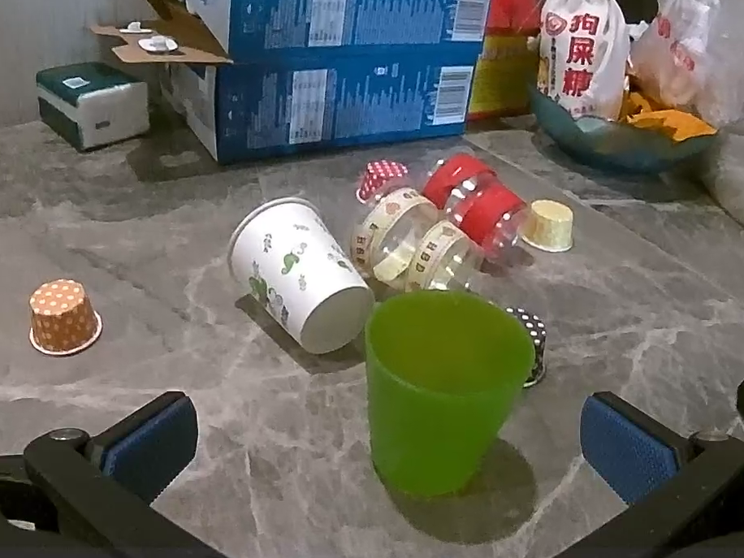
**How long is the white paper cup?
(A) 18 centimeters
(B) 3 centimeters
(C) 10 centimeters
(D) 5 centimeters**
C

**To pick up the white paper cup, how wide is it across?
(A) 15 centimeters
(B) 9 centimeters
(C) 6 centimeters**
C

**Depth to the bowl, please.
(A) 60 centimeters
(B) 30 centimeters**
A

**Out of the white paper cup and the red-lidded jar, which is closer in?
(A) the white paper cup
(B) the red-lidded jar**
A

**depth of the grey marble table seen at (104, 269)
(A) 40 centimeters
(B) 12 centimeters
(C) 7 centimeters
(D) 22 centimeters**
A

